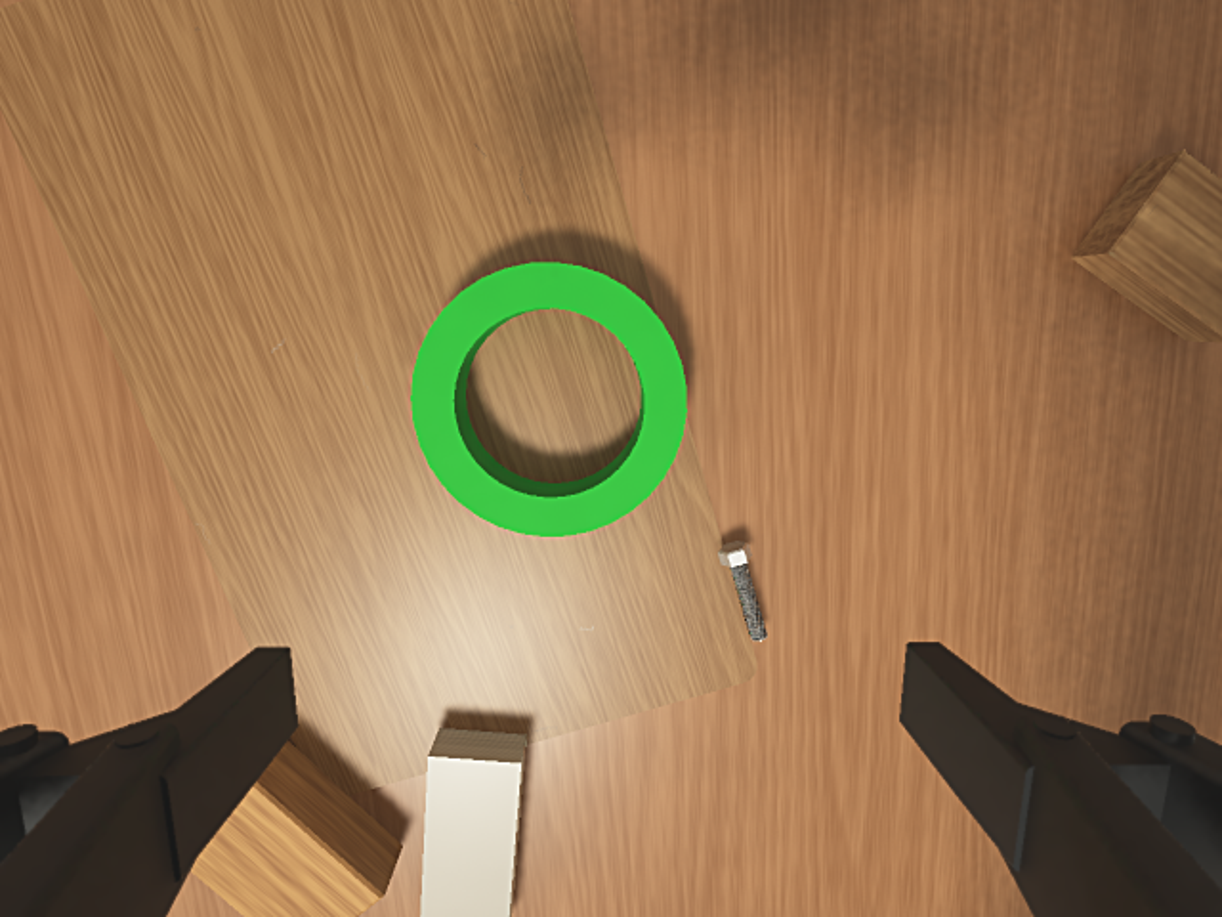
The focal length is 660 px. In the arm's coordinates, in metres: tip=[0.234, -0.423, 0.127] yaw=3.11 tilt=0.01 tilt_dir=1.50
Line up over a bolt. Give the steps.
Bolt: pixel (743, 585)
Spot straight below the gripper: (600, 458)
Offset right in the image ≈ 0.064 m
Offset up in the image ≈ -0.056 m
Image right, in the arm's axes = (cos(yaw), sin(yaw)) = (cos(3.11), sin(3.11)) = (-1.000, 0.032)
Image up, in the arm's axes = (-sin(yaw), cos(yaw)) = (-0.032, -1.000)
Move = offset right * image right + offset up * image up = 0.064 * (-1.000, 0.032) + (-0.056) * (-0.032, -1.000) = (-0.062, 0.058) m
Target = tip + move = (0.234, -0.423) + (-0.062, 0.058) = (0.172, -0.365) m
Distance to move = sqrt((-0.062)^2 + 0.058^2) = 0.085 m
Lined up before the move (within 0.02 m)? 0.085 >= 0.02, so no
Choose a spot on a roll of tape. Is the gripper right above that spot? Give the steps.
Roll of tape: pixel (468, 453)
Spot straight below the gripper: (600, 458)
Offset right in the image ≈ -0.053 m
Offset up in the image ≈ 0.007 m
Image right, in the arm's axes = (cos(yaw), sin(yaw)) = (cos(3.11), sin(3.11)) = (-1.000, 0.032)
Image up, in the arm's axes = (-sin(yaw), cos(yaw)) = (-0.032, -1.000)
Move = offset right * image right + offset up * image up = -0.053 * (-1.000, 0.032) + 0.007 * (-0.032, -1.000) = (0.053, -0.009) m
Target = tip + move = (0.234, -0.423) + (0.053, -0.009) = (0.287, -0.432) m
Distance to move = sqrt(0.053^2 + (-0.009)^2) = 0.054 m
Lined up (within 0.02 m)? 0.054 >= 0.02, so no
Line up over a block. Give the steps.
Block: pixel (472, 824)
Spot straight below the gripper: (600, 458)
Offset right in the image ≈ -0.061 m
Offset up in the image ≈ -0.169 m
Image right, in the arm's axes = (cos(yaw), sin(yaw)) = (cos(3.11), sin(3.11)) = (-1.000, 0.032)
Image up, in the arm's axes = (-sin(yaw), cos(yaw)) = (-0.032, -1.000)
Move = offset right * image right + offset up * image up = -0.061 * (-1.000, 0.032) + (-0.169) * (-0.032, -1.000) = (0.066, 0.167) m
Target = tip + move = (0.234, -0.423) + (0.066, 0.167) = (0.300, -0.256) m
Distance to move = sqrt(0.066^2 + 0.167^2) = 0.180 m
Lined up before the move (within 0.02 m)? 0.180 >= 0.02, so no
